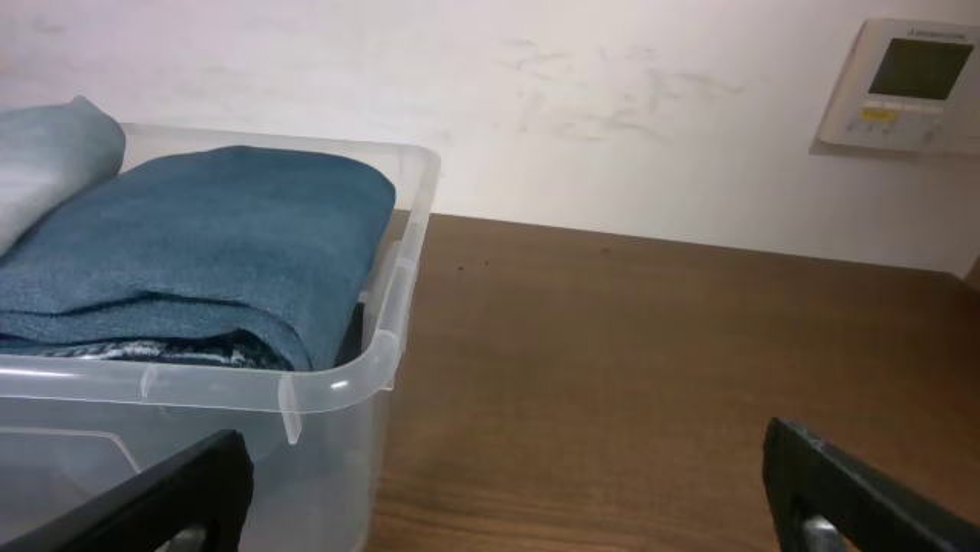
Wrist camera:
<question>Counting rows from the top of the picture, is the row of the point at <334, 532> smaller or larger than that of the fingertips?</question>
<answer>larger</answer>
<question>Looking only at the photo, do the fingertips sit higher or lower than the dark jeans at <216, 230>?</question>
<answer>lower</answer>
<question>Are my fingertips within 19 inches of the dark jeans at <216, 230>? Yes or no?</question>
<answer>yes</answer>
